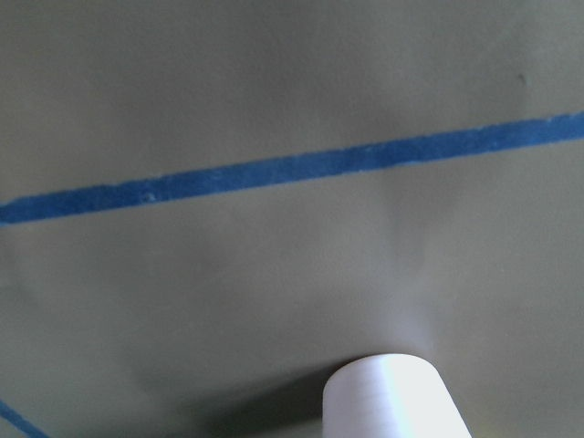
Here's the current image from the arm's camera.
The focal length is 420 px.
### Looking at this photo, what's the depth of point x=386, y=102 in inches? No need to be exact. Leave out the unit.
4

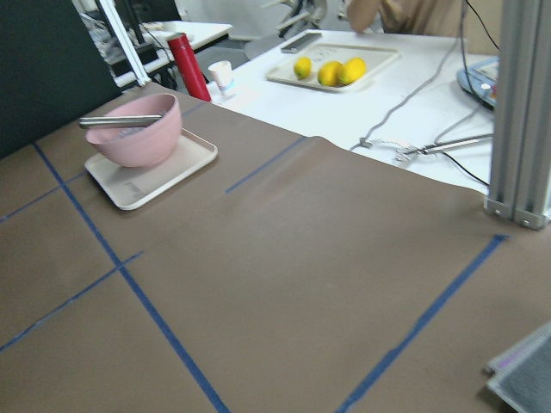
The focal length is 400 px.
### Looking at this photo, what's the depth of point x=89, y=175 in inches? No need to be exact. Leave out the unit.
35

